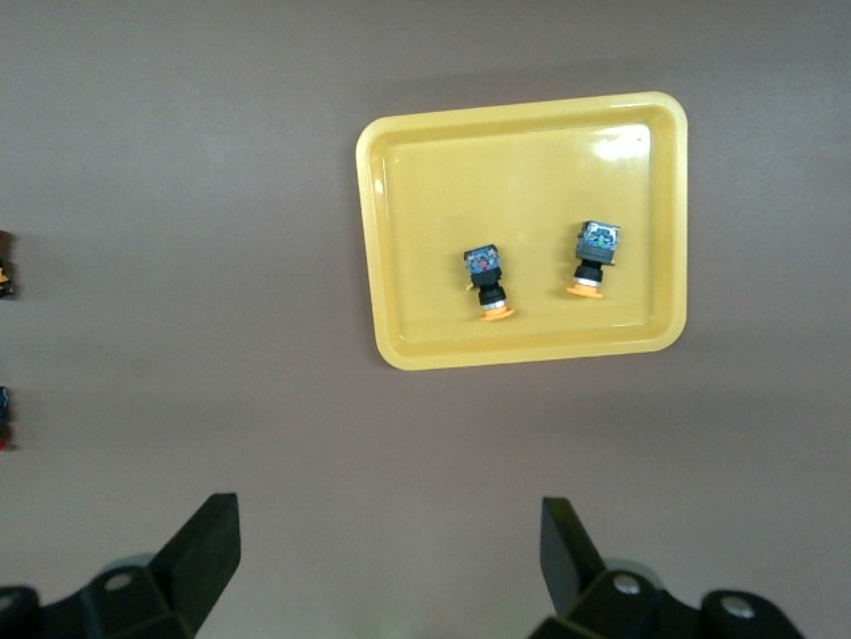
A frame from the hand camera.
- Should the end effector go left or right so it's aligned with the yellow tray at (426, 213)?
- Right
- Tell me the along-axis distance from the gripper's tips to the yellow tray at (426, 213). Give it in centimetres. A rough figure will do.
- About 41 cm
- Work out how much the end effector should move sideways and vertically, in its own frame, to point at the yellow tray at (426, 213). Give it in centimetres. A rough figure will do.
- 1 cm right, then 13 cm up
